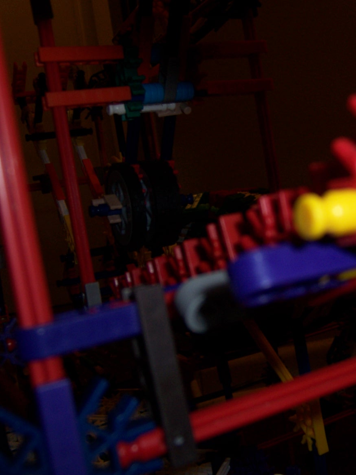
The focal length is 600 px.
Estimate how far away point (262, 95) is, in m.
0.295
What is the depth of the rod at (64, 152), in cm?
25.8
